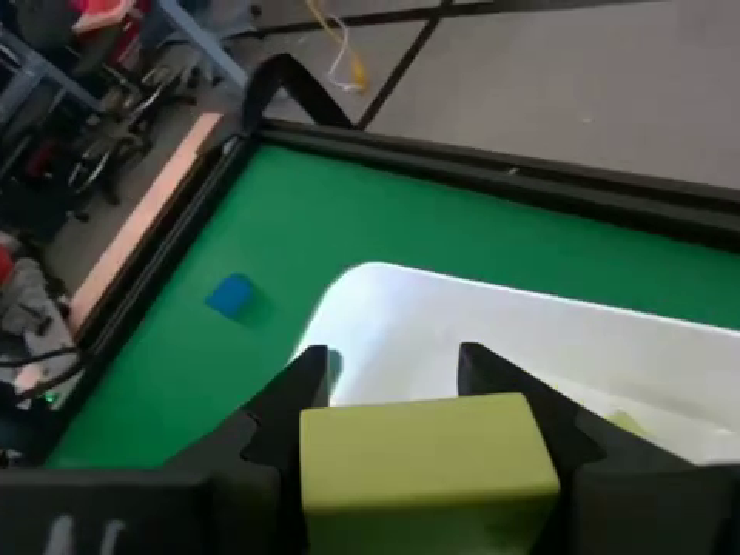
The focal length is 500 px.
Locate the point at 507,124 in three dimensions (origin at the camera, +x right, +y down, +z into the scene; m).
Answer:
(0.371, -0.416, 1.377)

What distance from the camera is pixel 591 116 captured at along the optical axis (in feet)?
4.053

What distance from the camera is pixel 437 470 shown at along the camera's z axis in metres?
0.063

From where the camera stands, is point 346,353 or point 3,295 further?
point 3,295

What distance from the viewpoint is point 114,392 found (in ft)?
1.391

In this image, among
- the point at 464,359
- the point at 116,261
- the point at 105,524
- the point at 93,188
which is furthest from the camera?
the point at 93,188

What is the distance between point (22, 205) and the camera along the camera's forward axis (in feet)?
9.810

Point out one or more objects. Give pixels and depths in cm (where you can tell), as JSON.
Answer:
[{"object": "white tub", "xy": [491, 333]}, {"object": "yellow block", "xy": [429, 454], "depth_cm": 6.5}]

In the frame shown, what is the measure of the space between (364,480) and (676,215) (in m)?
0.214

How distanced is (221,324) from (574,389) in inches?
10.39

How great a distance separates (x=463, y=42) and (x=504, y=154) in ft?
5.125

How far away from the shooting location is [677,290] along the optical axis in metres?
0.220

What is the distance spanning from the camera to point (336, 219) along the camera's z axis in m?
0.369

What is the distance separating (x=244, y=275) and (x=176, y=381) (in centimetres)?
9.9

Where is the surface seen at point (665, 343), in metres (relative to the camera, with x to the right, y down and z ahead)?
(0.088, 0.020, 0.154)

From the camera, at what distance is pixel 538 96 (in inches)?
53.63

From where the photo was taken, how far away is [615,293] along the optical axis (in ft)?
0.768

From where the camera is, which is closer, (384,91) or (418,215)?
(418,215)
